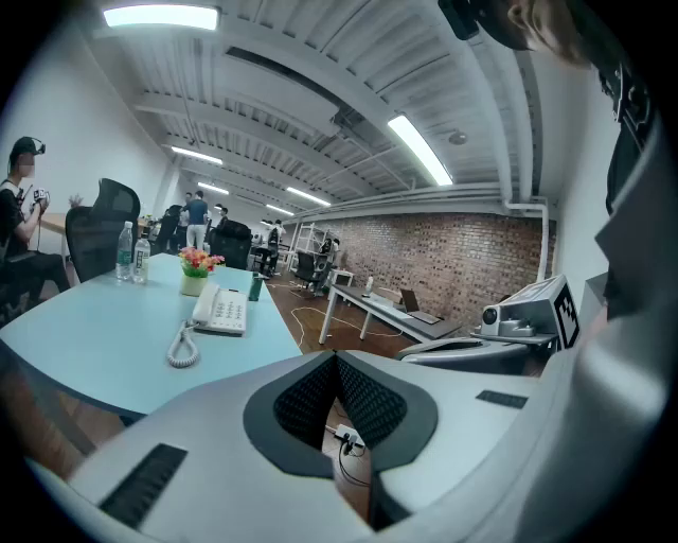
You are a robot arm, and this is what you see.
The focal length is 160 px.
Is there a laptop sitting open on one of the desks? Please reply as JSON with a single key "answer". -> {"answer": "yes"}
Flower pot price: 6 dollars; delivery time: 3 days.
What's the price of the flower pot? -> The flower pot costs 6 dollars.
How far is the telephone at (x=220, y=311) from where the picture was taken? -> 1.4 ft from the camera.
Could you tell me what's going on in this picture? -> It's a fisheye view of an open office with people in the background, desks and chairs, a brick wall, and a pale blue table in front holding a phone, bottles and flowers.
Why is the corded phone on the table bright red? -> The corded phone isn't red; it's white.
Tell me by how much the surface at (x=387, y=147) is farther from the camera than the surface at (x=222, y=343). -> It's 5.5 ft deeper.
